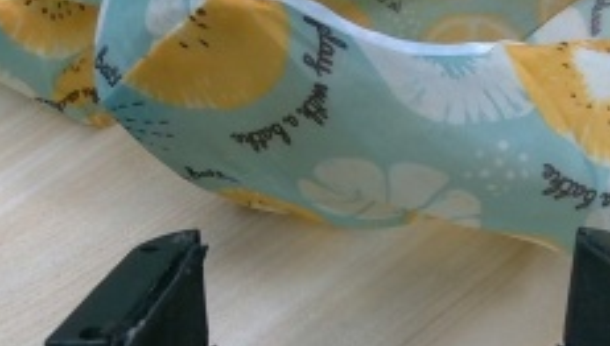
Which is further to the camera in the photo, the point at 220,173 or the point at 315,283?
the point at 315,283

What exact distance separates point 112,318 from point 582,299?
0.070 meters

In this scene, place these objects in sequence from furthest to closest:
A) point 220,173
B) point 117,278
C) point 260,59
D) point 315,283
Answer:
point 315,283 → point 220,173 → point 260,59 → point 117,278

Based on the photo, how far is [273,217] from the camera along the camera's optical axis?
18.0 centimetres

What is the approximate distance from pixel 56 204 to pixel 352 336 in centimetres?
10.4

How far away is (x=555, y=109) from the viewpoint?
0.114 m

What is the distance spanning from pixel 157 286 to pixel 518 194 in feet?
0.244

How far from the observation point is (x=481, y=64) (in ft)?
0.362

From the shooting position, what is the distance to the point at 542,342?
0.501 ft

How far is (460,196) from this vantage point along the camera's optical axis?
0.386 feet

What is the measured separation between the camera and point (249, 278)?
17.1 cm

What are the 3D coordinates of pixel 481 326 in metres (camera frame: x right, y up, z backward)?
(0.050, -0.043, -0.157)

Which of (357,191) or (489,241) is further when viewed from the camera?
(489,241)

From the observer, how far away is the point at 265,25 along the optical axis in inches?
3.92

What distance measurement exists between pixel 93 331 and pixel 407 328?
0.108m

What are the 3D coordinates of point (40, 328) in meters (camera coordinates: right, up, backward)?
(-0.077, -0.046, -0.168)

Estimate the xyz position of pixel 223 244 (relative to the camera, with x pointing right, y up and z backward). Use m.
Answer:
(-0.025, -0.022, -0.177)

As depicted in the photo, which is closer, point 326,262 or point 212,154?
point 212,154

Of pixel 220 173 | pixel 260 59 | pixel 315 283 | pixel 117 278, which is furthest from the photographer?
pixel 315 283

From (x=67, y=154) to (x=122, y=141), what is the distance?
0.062 ft

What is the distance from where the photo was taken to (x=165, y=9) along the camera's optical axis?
4.15 inches

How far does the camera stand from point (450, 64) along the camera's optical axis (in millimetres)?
109
